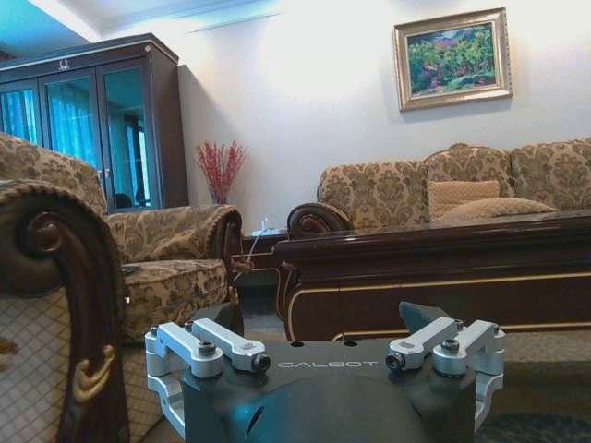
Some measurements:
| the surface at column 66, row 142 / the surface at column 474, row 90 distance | 3.25 m. |
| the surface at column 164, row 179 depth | 2.83 m. |
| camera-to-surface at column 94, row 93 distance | 2.86 m. |
